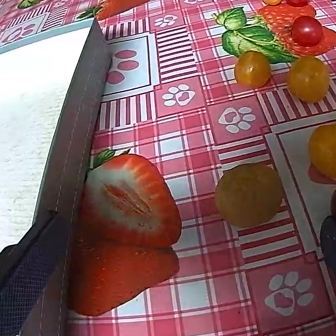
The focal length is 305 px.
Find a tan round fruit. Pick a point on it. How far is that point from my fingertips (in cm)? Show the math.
Where the fingertips would meet: at (191, 205), depth ≈ 13.1 cm
Tan round fruit: at (249, 194), depth ≈ 11.5 cm
Ahead = object depth − fingertip depth = 11.5 − 13.1 = -1.6 cm
Right of the fingertips ≈ 2.2 cm
Down from the fingertips ≈ -0.8 cm
Distance = √(ahead² + right² + down²) = √((-1.6)² + 2.2² + (-0.8)²) = 2.8 cm
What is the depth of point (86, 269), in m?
0.124
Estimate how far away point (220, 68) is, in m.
0.194
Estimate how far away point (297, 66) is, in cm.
15.5
